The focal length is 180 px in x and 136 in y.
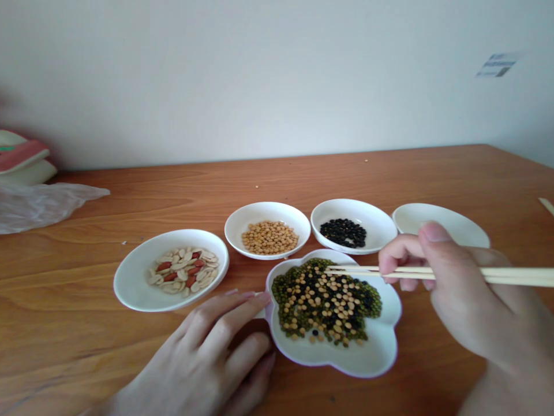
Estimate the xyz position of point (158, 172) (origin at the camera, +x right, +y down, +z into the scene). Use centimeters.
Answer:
(-28.9, -11.4, 43.5)

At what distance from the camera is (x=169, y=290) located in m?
0.22

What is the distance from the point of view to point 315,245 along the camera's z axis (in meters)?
0.28

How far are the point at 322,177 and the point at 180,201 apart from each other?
1.052ft

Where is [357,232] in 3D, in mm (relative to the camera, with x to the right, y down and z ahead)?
(131, 54, 293)

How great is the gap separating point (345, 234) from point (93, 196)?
474mm

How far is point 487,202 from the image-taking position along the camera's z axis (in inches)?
14.08

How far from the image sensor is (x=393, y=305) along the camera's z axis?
0.675 feet

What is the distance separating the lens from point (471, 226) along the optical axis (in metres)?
0.25

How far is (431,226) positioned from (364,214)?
0.17 metres

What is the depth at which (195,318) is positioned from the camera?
0.15 meters

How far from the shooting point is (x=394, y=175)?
425mm

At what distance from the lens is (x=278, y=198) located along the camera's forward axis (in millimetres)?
373

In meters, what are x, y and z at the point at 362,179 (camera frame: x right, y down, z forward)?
(0.198, -0.087, 0.417)

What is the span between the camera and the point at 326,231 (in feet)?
0.97

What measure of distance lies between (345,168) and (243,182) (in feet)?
0.84
